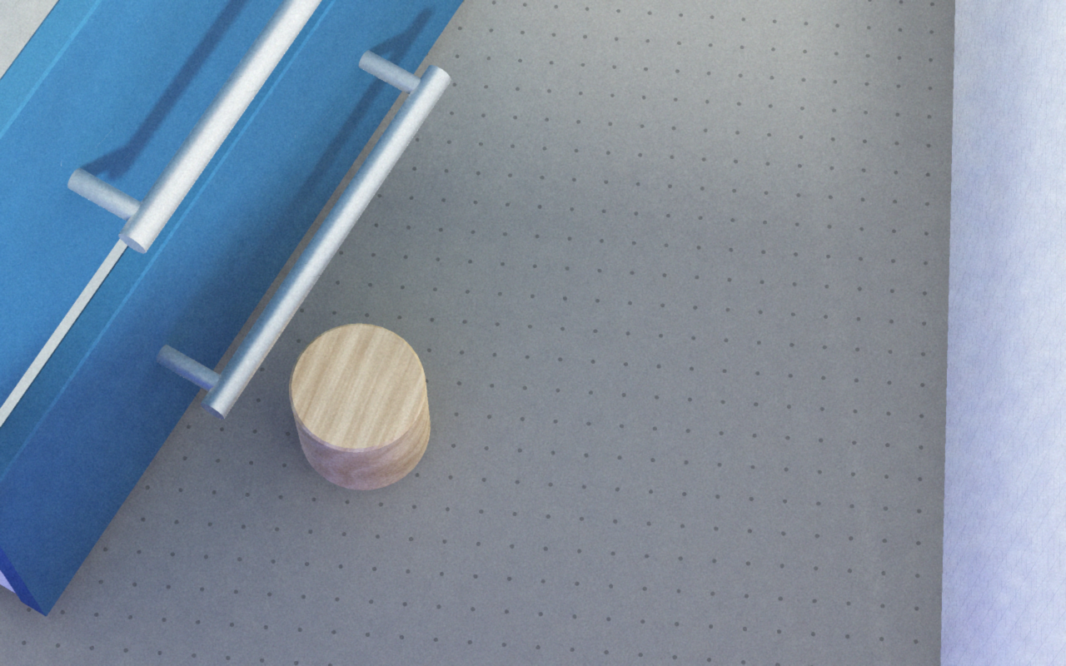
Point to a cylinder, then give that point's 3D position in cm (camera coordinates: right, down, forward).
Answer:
[361, 406], at (-6.9, 2.9, 107.7)

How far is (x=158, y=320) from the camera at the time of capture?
1.03 meters

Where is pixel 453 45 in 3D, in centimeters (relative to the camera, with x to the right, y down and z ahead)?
(-3.5, -12.7, 119.3)

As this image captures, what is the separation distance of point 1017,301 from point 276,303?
0.949 ft

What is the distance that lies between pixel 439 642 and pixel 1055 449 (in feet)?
1.08

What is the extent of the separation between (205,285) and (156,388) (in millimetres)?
46

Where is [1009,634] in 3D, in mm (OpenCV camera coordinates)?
(162, 103, 919)

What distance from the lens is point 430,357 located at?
44.89 inches

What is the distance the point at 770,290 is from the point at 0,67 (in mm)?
342

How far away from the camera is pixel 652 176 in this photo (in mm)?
1170

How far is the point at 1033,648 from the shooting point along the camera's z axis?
0.87 metres

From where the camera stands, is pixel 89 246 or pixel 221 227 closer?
pixel 89 246

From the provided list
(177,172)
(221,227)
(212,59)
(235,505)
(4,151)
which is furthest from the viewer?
(235,505)

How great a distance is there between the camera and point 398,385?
1081 mm

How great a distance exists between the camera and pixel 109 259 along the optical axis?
114.4 centimetres

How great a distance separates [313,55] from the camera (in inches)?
40.90

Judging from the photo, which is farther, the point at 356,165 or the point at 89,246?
the point at 356,165

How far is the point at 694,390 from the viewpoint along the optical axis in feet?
3.72
